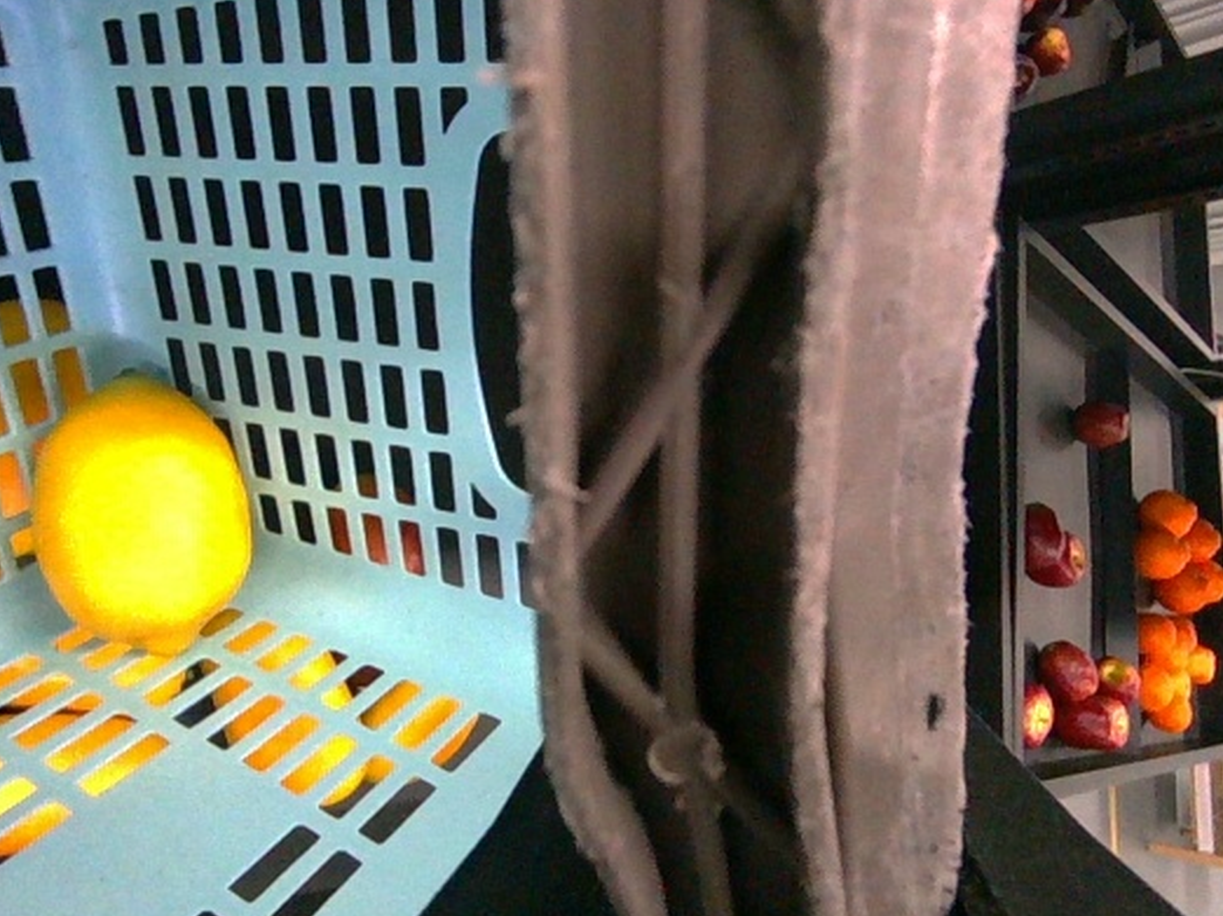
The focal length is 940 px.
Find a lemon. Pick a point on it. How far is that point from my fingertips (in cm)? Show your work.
Where the fingertips would meet: pixel (737, 625), depth ≈ 10.2 cm
Lemon: pixel (144, 516), depth ≈ 29.5 cm
Forward = object depth - fingertip depth = 29.5 - 10.2 = 19.3 cm
Right of the fingertips ≈ -17.1 cm
Down from the fingertips ≈ 0.7 cm
Total distance = √(forward² + right² + down²) = √(19.3² + (-17.1)² + 0.7²) = 25.8 cm
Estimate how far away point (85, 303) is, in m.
0.312
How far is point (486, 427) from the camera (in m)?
0.291
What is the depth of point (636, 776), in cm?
7.3
